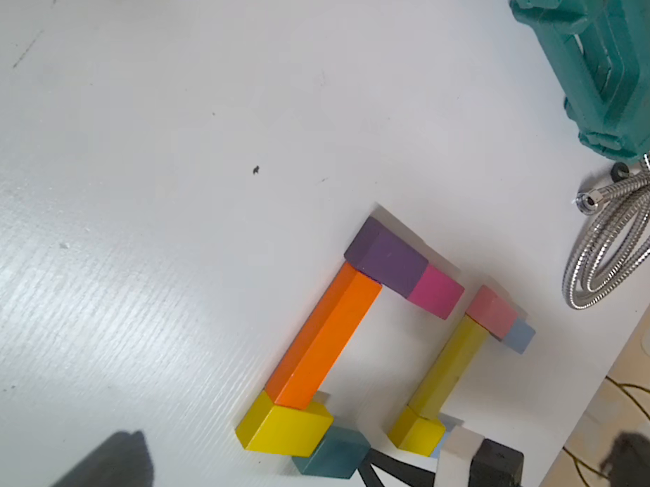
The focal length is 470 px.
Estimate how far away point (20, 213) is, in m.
0.175
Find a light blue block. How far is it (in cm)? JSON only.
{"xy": [518, 337], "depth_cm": 45.7}
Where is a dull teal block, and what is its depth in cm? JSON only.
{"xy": [340, 451], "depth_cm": 33.7}
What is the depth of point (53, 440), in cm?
21.6
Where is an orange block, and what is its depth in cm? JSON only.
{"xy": [349, 296], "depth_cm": 28.7}
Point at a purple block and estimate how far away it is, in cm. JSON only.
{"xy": [378, 252], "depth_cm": 28.6}
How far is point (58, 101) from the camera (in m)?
0.170
